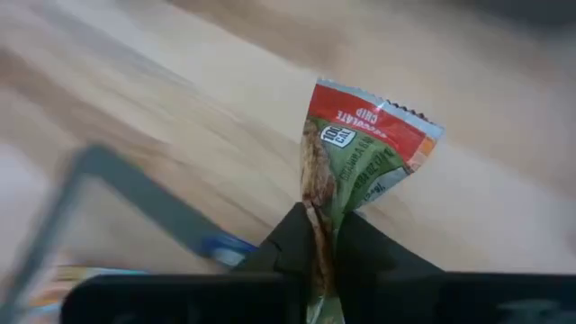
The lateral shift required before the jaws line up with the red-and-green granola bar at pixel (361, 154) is 1.2 centimeters right.
